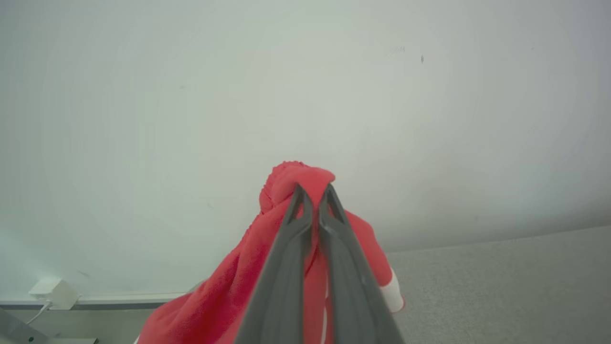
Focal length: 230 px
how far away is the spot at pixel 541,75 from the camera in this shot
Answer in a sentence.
The spot at pixel 541,75 sits 34 cm from the camera.
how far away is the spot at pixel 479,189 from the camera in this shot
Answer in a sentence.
The spot at pixel 479,189 sits 45 cm from the camera.
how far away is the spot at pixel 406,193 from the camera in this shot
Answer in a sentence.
The spot at pixel 406,193 sits 45 cm from the camera.
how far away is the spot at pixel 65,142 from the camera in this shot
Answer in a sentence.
The spot at pixel 65,142 sits 40 cm from the camera.
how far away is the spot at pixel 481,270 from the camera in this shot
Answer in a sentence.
The spot at pixel 481,270 sits 30 cm from the camera.
